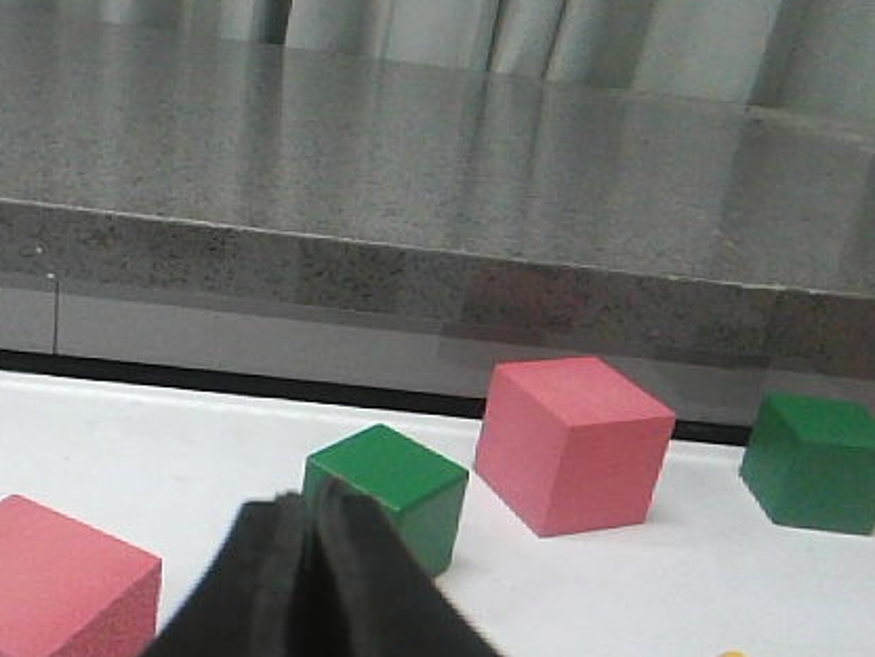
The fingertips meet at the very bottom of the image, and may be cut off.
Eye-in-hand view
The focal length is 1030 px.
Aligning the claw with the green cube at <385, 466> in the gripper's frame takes 0.04 meters right and 0.13 meters down.
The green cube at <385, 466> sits 0.30 meters from the gripper's fingertips.
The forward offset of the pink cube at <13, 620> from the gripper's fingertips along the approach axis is 0.15 meters.
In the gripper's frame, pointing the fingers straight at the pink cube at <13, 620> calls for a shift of 0.08 meters left and 0.11 meters down.
